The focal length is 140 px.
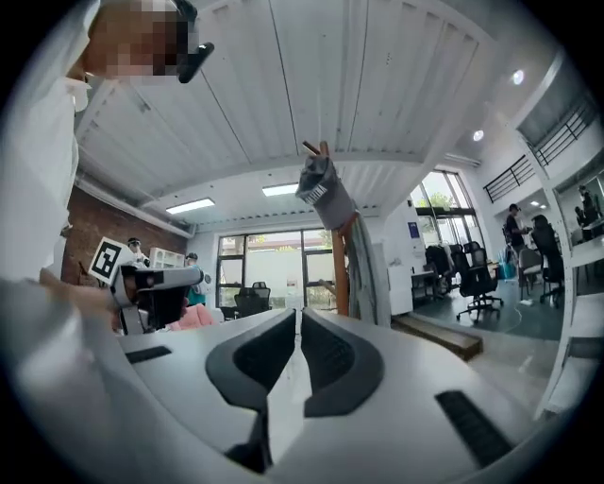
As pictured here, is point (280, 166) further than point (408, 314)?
No

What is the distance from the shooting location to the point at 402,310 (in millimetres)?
2463

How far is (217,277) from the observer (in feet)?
12.586

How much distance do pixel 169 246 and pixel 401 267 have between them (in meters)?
6.016

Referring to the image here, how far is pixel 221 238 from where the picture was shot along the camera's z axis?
164.50 inches

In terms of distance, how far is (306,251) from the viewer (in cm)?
374.3

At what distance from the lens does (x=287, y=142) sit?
1688 mm

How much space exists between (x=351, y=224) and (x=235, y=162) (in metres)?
2.237

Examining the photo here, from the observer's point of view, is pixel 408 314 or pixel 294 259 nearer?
pixel 408 314

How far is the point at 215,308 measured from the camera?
3.594 metres

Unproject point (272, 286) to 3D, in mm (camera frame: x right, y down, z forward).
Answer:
(-756, 1247, 3600)

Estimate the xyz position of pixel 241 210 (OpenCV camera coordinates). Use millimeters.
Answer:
(-1512, -727, 3416)

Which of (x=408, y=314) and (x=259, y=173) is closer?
(x=259, y=173)

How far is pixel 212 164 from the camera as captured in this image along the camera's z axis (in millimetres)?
1888

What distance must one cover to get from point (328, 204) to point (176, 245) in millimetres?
5016

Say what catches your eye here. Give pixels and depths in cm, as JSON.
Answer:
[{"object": "cap", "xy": [321, 188], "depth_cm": 39.4}]

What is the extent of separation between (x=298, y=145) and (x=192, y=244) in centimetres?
435.6

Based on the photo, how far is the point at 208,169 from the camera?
1.982 metres
